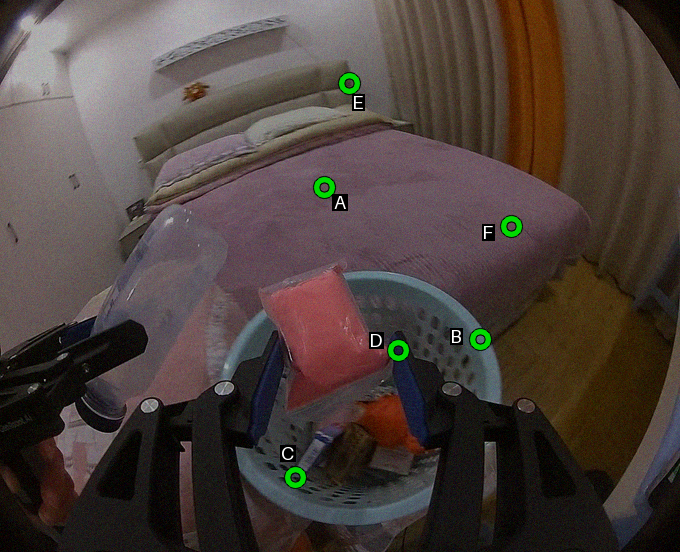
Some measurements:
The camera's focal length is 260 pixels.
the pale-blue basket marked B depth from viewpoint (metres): 0.217
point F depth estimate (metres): 0.587
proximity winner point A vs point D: point D
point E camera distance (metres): 1.768
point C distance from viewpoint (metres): 0.180
